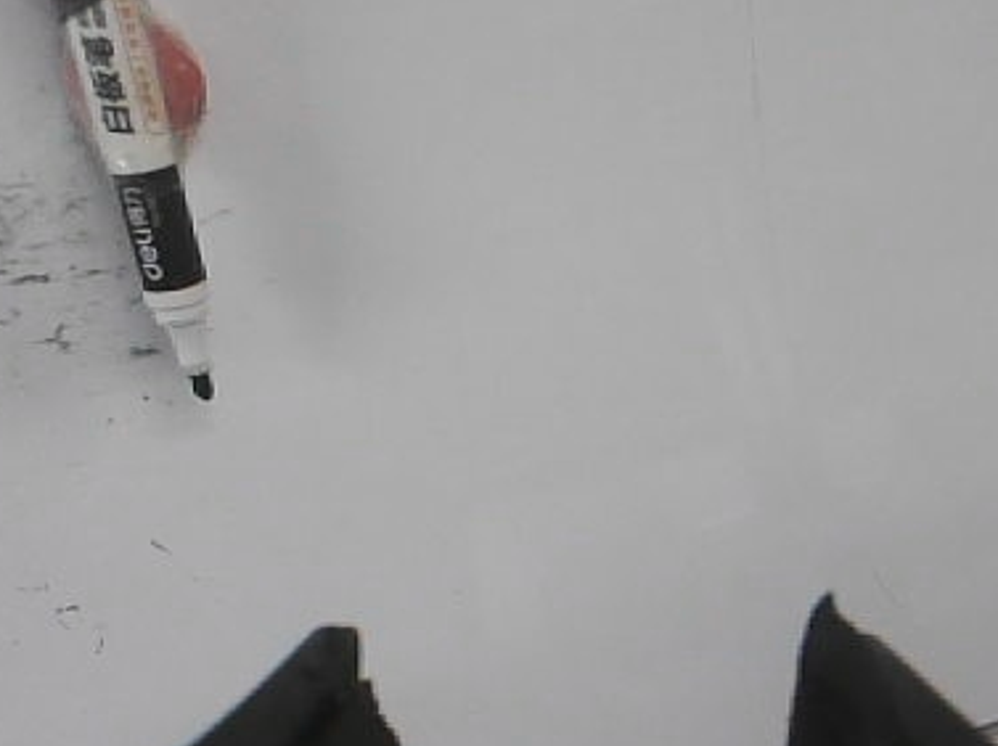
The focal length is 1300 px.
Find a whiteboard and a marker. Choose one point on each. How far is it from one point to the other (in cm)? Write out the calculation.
Whiteboard: at (716, 236), depth: about 35.6 cm
Marker: at (109, 30), depth: about 27.7 cm
Difference across the image: about 13.9 cm
Depth difference = 35.6 - 27.7 = 7.9 cm
Straight-line distance = sqrt(difference across the image^2 + depth difference^2) = sqrt(13.9^2 + 7.9^2) = 16.0 cm
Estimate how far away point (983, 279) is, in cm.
37.7
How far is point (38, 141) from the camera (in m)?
0.306
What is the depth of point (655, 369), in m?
0.368
